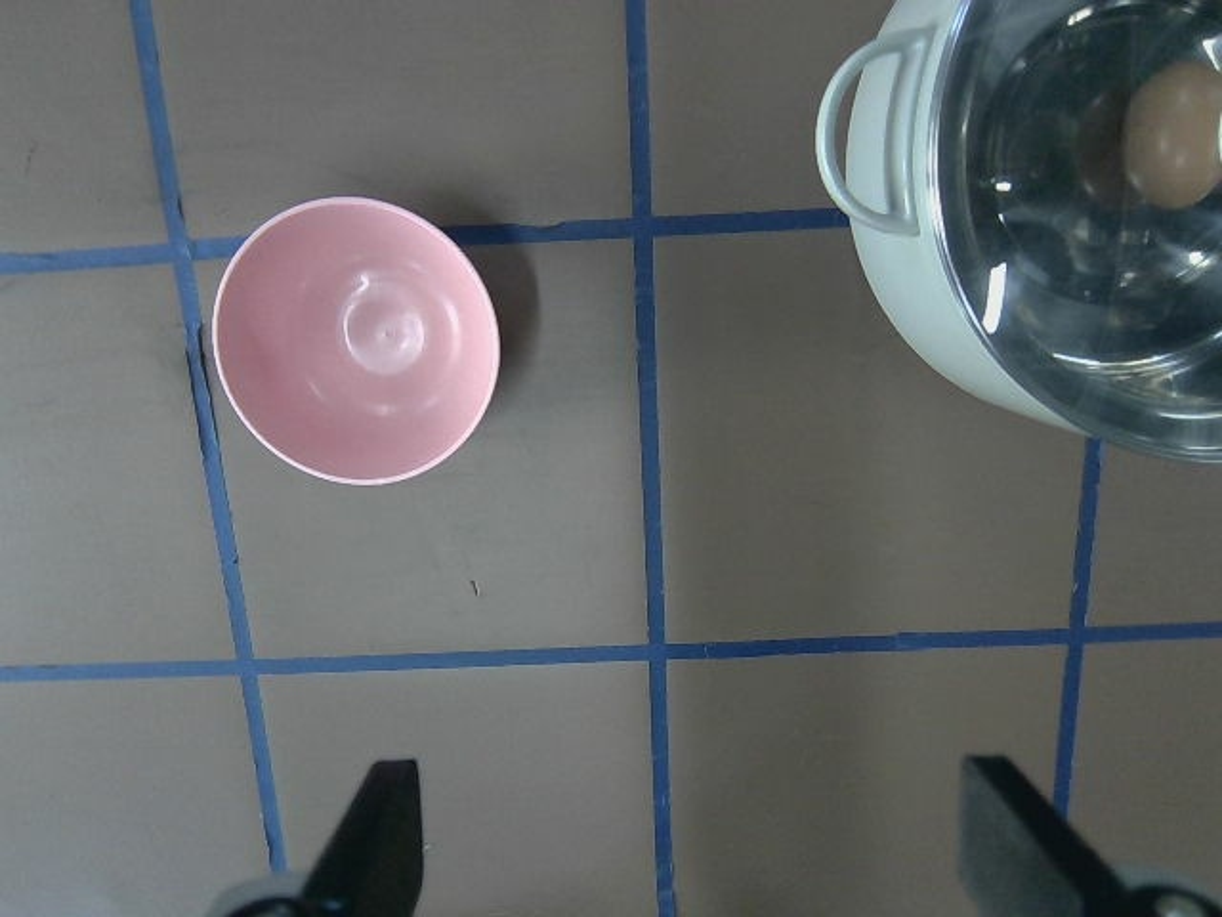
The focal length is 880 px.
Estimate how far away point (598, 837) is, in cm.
54.0
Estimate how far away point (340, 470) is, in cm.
42.7
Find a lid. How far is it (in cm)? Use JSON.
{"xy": [1075, 172], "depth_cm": 39.0}
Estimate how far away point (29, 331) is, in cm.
46.8
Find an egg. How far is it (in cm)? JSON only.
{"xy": [1173, 123], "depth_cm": 36.3}
